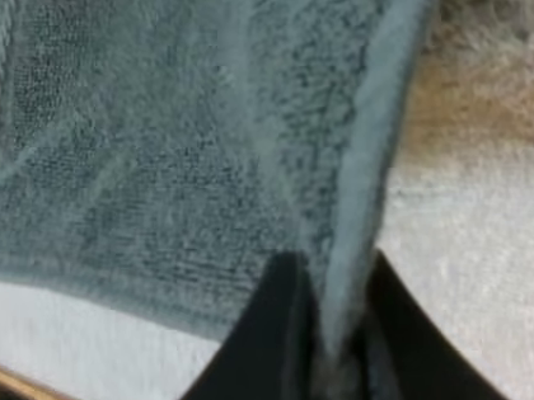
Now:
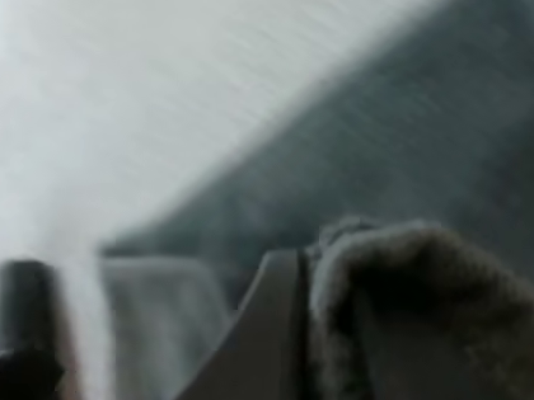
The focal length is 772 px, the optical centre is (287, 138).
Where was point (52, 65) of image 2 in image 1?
out of view
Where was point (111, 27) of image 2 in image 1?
out of view
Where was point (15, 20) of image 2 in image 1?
out of view
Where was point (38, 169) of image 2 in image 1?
out of view
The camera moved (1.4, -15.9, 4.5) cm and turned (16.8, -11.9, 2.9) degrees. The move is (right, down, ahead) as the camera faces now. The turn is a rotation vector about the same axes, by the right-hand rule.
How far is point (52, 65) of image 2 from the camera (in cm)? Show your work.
In image 1: out of view, so can't triangulate
Depth ≈ 44.1 cm
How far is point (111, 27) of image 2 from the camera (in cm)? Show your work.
In image 1: out of view, so can't triangulate
Depth ≈ 37.1 cm
